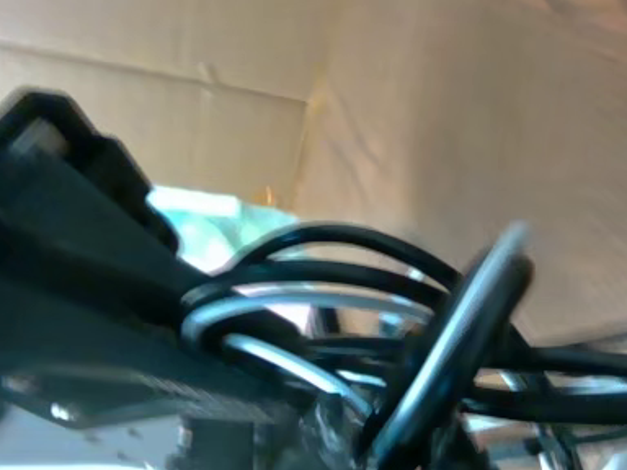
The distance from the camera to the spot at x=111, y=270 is 0.127m.
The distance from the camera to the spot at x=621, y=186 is 0.218m.
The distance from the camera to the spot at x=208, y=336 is 0.118m.
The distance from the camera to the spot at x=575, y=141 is 0.251m.
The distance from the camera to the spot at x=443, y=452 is 0.069m.
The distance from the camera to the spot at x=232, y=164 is 0.931m.
